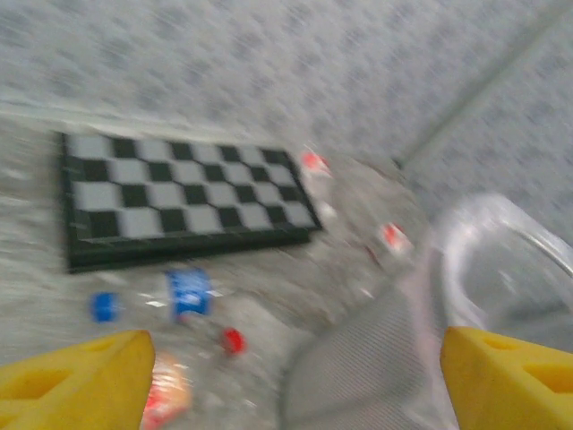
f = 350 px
Compute the real length of the checkerboard located at x=146, y=201. Roughly is fine.
Approximately 35 centimetres
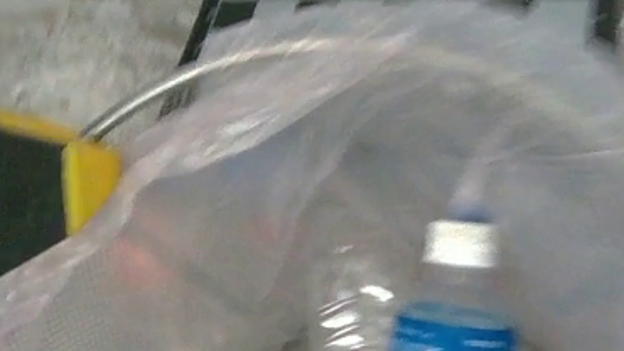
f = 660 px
Compute the real length of the white cap located at x=466, y=243. Roughly is fine.
Approximately 3 centimetres
